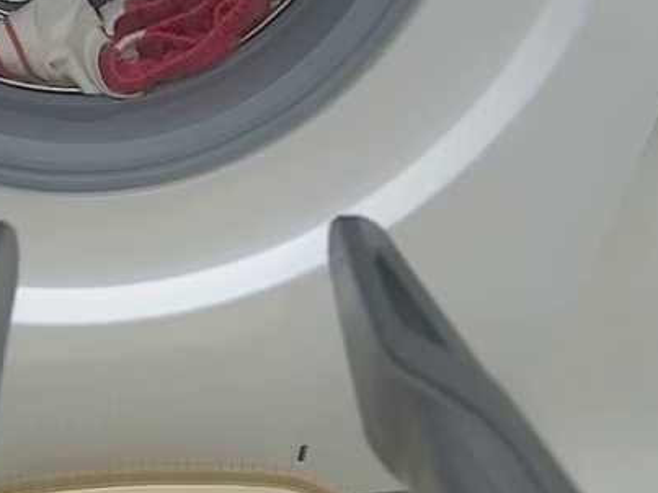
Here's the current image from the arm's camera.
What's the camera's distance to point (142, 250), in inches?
15.7 in.

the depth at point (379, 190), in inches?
16.2 in.

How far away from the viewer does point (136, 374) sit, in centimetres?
44.7 cm.

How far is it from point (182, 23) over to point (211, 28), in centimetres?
1.6 cm.

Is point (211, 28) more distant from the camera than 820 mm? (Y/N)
N.

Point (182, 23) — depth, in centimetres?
37.6 cm.

